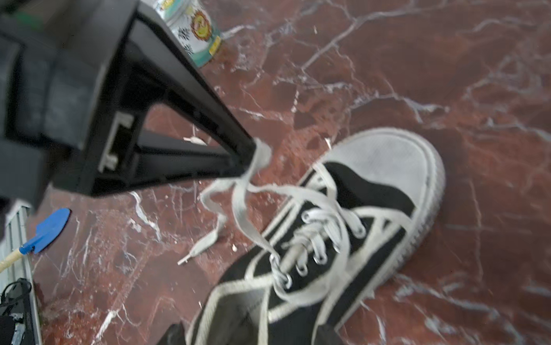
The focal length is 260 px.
shallower of pixel 202,329 and pixel 111,120: pixel 111,120
pixel 166,179 depth value (centimetres): 11.8
camera range gap pixel 384,292 over pixel 86,61 (centimetres): 14.3
nearer to lens (pixel 374,267 / pixel 115,255): pixel 374,267
